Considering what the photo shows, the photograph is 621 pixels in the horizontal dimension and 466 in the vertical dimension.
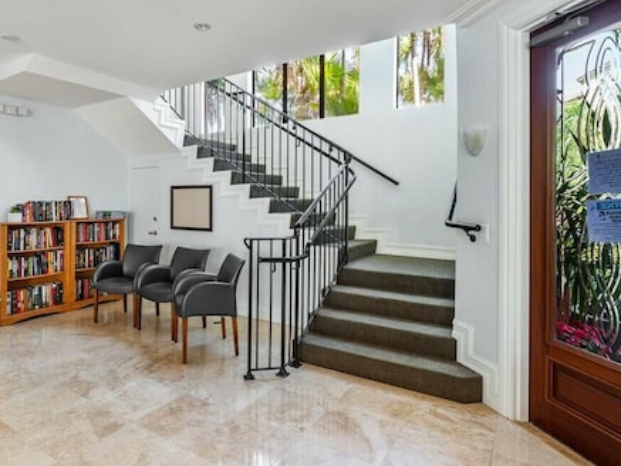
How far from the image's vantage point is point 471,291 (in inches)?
125

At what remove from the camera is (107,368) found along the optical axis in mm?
3355

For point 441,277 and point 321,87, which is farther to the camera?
point 321,87

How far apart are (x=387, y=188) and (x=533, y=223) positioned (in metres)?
2.80

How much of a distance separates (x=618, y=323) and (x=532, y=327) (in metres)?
0.49

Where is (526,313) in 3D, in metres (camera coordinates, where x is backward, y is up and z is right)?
(-2.81, -0.50, 1.34)

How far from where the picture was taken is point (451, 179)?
510 centimetres

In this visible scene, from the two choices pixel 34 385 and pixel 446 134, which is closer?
pixel 34 385

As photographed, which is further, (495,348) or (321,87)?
(321,87)

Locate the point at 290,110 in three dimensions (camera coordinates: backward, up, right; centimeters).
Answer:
(-661, 202, -35)

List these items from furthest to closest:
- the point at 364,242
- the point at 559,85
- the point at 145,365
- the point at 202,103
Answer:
1. the point at 202,103
2. the point at 364,242
3. the point at 145,365
4. the point at 559,85

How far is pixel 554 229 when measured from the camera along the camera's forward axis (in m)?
2.67

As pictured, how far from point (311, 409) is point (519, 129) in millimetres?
2270

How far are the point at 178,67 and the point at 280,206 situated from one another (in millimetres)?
1930

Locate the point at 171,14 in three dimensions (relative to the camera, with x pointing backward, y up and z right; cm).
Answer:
(-290, 165, -105)

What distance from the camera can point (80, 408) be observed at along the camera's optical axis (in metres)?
2.69

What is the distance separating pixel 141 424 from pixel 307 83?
17.8ft

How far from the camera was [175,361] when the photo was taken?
358 centimetres

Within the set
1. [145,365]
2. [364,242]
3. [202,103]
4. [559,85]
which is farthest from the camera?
[202,103]

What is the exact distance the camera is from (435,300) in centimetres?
378

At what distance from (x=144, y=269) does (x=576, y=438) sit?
3.88m

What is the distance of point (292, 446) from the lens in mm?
2445

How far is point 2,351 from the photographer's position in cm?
362
